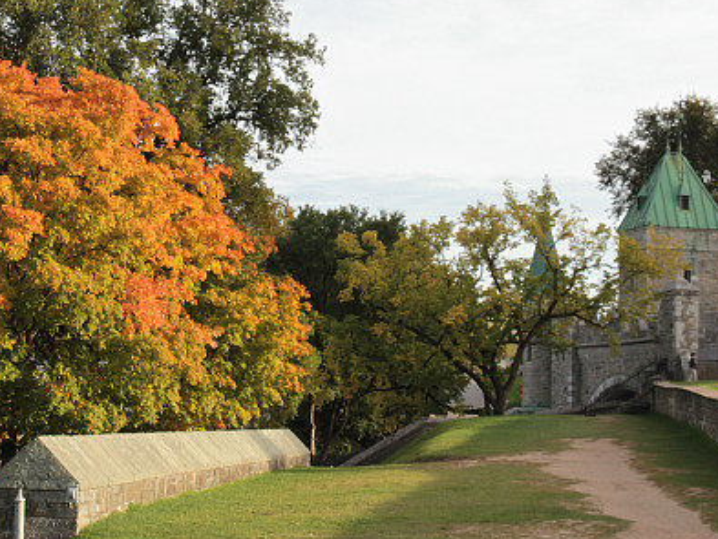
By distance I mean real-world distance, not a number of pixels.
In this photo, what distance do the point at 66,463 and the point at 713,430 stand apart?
15.8 metres

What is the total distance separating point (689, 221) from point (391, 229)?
12889 mm

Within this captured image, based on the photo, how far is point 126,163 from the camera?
20.2m

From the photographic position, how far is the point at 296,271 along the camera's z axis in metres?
46.6

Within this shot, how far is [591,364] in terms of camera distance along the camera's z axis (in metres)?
53.1

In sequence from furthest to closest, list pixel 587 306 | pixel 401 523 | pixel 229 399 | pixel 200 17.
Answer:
pixel 587 306, pixel 200 17, pixel 229 399, pixel 401 523

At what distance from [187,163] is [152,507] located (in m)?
10.7

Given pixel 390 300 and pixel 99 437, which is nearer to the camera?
pixel 99 437

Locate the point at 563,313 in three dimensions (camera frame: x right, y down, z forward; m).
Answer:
(6.60, 1.41, 37.66)

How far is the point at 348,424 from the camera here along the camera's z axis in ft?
154

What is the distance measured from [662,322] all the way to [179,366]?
1133 inches

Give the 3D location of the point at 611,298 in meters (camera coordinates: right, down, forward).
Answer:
(8.25, 0.96, 38.08)

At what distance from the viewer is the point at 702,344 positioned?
160 ft

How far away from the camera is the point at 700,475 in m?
18.4

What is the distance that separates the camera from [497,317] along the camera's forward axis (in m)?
38.1

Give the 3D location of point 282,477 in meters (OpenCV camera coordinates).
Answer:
(-1.21, 3.30, 18.91)

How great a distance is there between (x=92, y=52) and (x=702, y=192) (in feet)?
105

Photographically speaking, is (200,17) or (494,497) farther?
(200,17)

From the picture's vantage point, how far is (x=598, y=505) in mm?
14996

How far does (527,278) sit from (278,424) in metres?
9.59

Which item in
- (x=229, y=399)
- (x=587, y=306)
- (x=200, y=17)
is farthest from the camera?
(x=587, y=306)

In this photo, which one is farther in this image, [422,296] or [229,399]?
[422,296]

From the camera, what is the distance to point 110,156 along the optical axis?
1978 centimetres
